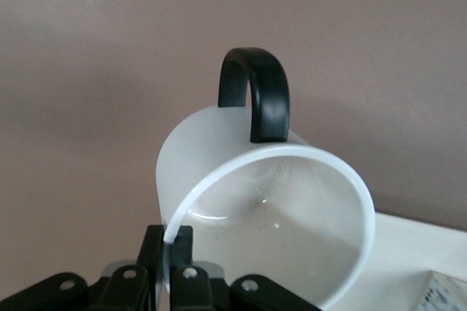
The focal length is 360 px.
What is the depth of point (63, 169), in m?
0.46
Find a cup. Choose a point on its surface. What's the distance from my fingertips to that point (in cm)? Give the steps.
Where the fingertips would meet: pixel (168, 258), depth ≈ 16.4 cm
Cup: pixel (275, 207), depth ≈ 22.5 cm
Forward = object depth - fingertip depth = 22.5 - 16.4 = 6.1 cm
Right of the fingertips ≈ 6.3 cm
Down from the fingertips ≈ -0.9 cm
Distance = sqrt(forward^2 + right^2 + down^2) = sqrt(6.1^2 + 6.3^2 + (-0.9)^2) = 8.8 cm
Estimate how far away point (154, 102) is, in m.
0.44
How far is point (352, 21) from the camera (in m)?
0.42
